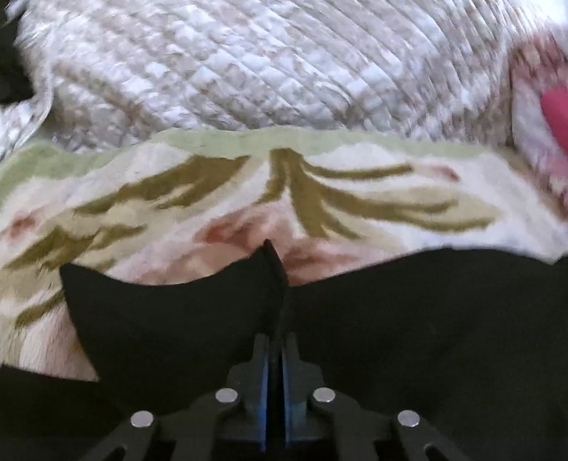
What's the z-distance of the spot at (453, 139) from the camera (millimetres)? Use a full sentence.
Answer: As far as I can tell, the spot at (453, 139) is 421 mm from the camera.
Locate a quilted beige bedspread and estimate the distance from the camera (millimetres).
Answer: (254, 44), 316 mm
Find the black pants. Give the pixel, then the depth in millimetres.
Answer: (432, 320), 136 mm
